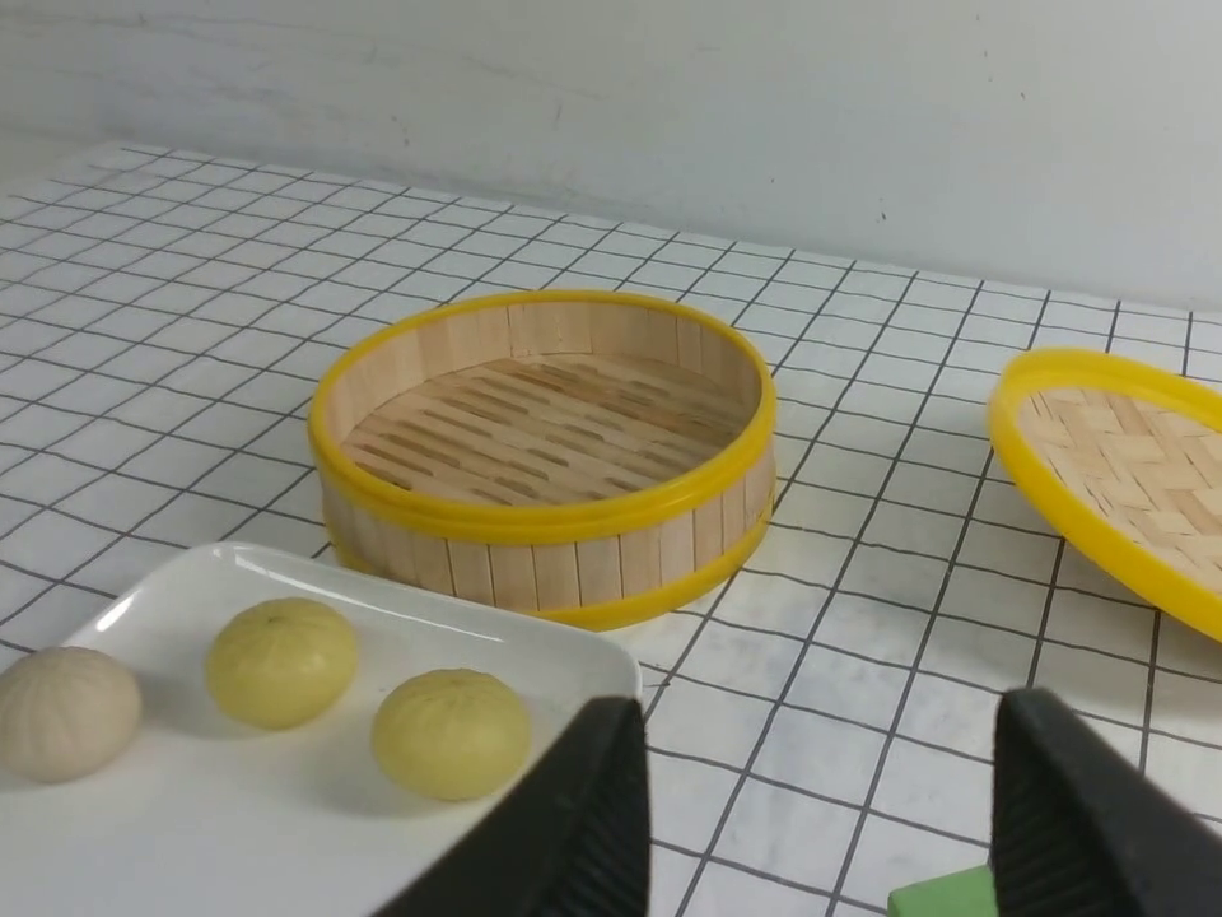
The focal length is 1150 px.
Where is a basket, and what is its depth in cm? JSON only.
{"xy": [545, 422], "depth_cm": 61.1}
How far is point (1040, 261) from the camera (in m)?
0.820
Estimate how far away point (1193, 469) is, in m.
0.594
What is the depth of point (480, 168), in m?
0.946
